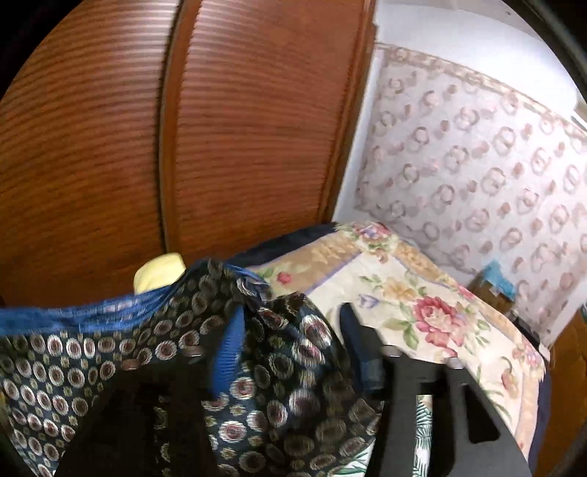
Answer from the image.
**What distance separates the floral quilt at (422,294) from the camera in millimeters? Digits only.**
744

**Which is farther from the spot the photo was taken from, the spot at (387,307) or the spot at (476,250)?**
spot at (476,250)

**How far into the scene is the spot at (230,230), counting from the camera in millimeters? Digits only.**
843

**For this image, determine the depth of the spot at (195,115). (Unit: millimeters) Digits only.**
518

